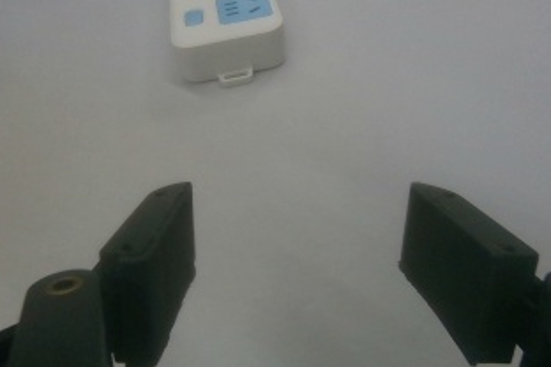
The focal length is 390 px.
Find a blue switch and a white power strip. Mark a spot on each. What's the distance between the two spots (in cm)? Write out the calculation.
Blue switch: pixel (195, 14), depth: about 25.0 cm
White power strip: pixel (226, 16), depth: about 24.3 cm
Difference in the image plane: about 2.2 cm
Depth difference = 25.0 - 24.3 = 0.7 cm
Straight-line distance = sqrt(difference in the image plane^2 + depth difference^2) = sqrt(2.2^2 + 0.7^2) = 2.3 cm
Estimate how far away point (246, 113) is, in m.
0.23
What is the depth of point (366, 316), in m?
0.16
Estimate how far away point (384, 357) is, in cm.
14.6
